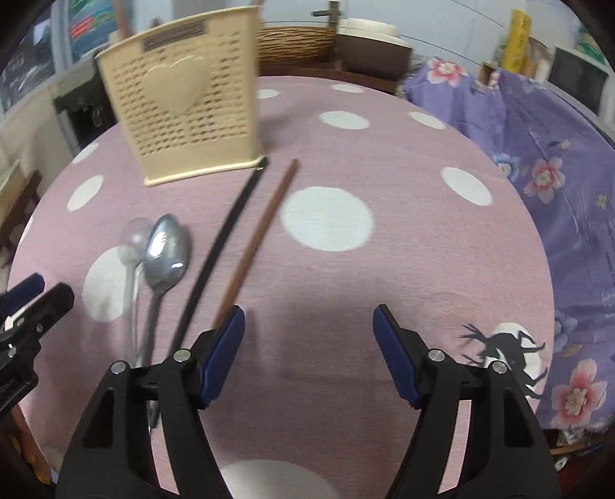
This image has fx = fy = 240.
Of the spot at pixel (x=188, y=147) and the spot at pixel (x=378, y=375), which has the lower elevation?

the spot at pixel (x=378, y=375)

